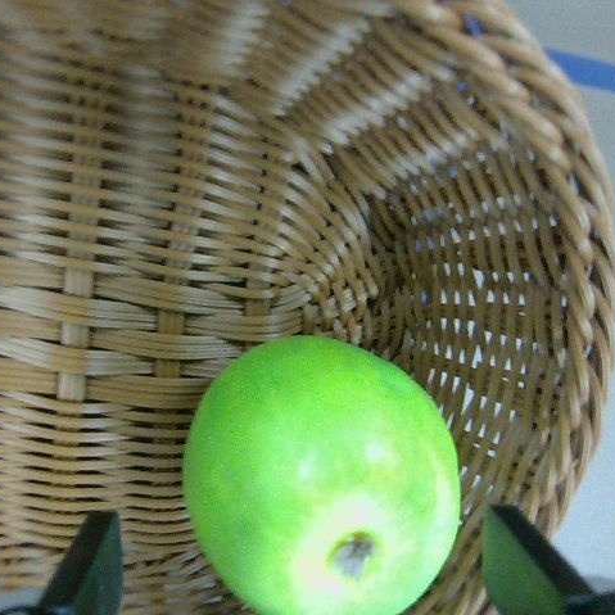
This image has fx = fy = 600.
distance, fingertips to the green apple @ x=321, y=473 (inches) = 0.7
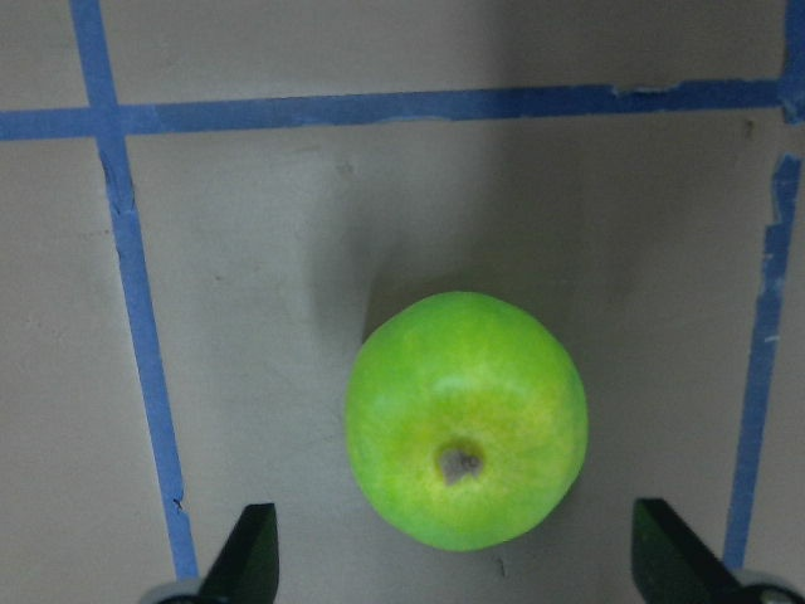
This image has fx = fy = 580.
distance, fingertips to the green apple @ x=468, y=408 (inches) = 1.1
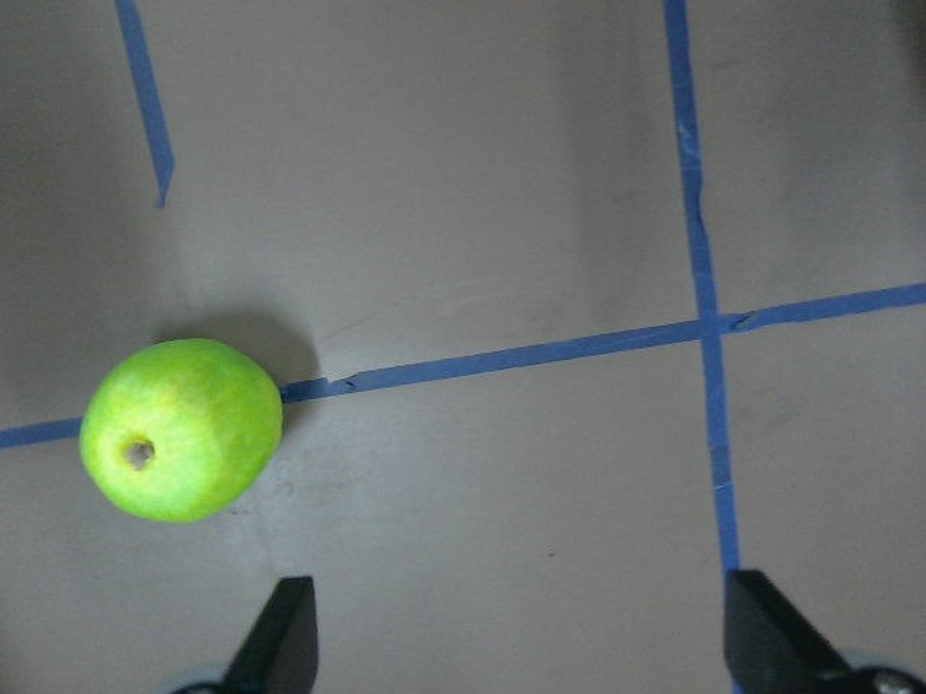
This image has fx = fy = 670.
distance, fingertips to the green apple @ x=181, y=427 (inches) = 6.7
